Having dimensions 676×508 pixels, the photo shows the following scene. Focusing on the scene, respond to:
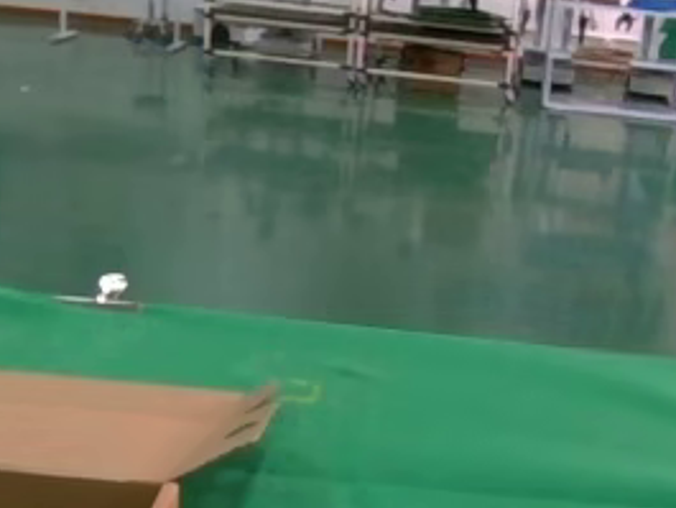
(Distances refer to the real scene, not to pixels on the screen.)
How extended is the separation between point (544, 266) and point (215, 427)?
2.872 m

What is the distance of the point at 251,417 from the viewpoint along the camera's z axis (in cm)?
61.9

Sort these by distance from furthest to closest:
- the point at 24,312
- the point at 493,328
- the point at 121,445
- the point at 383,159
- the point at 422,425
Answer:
1. the point at 383,159
2. the point at 493,328
3. the point at 24,312
4. the point at 422,425
5. the point at 121,445

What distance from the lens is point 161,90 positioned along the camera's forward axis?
5331 mm

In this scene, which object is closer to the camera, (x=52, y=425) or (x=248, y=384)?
(x=52, y=425)

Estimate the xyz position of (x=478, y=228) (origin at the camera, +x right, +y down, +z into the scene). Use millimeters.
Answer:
(526, -92, 3714)

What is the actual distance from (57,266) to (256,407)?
2591mm

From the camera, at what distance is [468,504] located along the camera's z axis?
0.596 m

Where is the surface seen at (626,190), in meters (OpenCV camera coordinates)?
(1.264, -0.277, 4.322)

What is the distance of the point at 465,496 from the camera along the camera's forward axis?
606 millimetres

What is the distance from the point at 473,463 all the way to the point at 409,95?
16.713 ft

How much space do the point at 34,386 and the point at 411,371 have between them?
0.917 feet

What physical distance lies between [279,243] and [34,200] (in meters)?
0.928

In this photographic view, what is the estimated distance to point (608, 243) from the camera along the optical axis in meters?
3.661

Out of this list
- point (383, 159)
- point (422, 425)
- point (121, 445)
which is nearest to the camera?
point (121, 445)

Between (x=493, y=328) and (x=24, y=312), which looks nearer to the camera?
(x=24, y=312)

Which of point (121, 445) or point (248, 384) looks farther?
point (248, 384)

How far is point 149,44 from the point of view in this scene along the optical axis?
6.206 m

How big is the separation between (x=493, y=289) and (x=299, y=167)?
4.523 ft

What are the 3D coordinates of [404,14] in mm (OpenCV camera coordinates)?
(380, -1340, 5685)

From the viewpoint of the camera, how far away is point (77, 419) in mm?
634

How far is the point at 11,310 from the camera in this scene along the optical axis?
2.805ft

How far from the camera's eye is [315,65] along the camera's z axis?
596.8 centimetres
